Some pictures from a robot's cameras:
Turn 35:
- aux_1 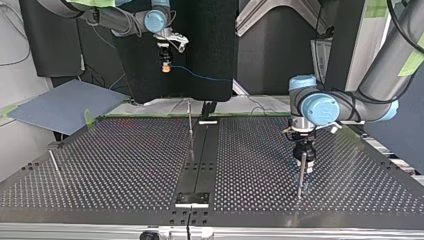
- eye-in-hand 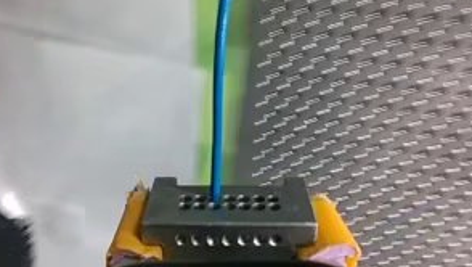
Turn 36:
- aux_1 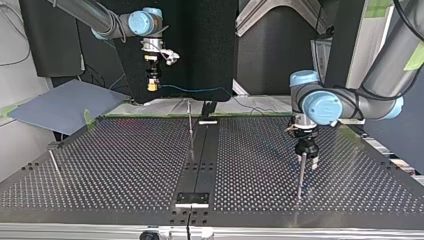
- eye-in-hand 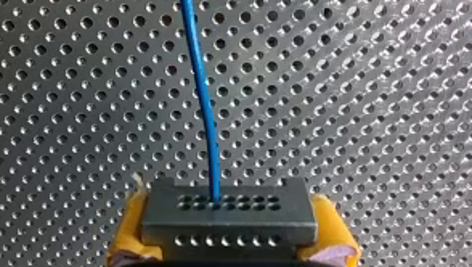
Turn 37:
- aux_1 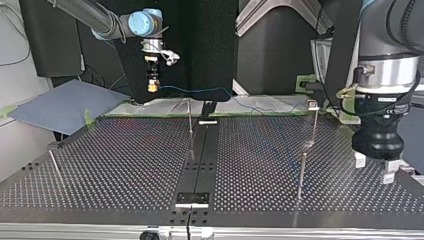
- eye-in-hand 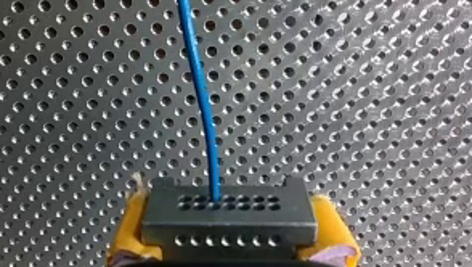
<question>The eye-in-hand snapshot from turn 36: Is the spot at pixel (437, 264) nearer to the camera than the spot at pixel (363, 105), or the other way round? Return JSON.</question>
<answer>{"value": "spot at pixel (363, 105)"}</answer>
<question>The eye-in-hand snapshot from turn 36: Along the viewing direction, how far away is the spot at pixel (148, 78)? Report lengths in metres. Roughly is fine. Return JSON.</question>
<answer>{"value_m": 0.39}</answer>
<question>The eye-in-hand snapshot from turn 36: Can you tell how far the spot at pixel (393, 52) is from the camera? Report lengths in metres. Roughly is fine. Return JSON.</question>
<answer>{"value_m": 0.38}</answer>
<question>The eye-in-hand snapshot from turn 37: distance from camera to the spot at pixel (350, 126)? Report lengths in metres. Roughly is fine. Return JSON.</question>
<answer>{"value_m": 0.41}</answer>
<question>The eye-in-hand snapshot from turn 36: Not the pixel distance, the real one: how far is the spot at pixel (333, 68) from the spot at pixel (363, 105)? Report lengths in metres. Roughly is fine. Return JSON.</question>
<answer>{"value_m": 0.04}</answer>
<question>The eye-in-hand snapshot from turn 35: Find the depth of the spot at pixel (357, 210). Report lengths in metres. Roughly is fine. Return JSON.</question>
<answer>{"value_m": 0.49}</answer>
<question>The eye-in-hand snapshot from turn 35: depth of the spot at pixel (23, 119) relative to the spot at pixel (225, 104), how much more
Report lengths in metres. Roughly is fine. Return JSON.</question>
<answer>{"value_m": 0.11}</answer>
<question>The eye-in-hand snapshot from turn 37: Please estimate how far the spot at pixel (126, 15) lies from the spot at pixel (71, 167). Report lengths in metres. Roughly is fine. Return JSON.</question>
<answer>{"value_m": 0.15}</answer>
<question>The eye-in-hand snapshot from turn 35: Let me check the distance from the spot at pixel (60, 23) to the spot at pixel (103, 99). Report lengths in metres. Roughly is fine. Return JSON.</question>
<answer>{"value_m": 0.09}</answer>
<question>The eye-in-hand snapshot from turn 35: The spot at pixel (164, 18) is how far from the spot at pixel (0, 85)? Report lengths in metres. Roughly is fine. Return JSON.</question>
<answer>{"value_m": 0.25}</answer>
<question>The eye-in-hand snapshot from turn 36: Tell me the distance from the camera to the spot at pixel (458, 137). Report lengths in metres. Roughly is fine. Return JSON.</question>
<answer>{"value_m": 0.42}</answer>
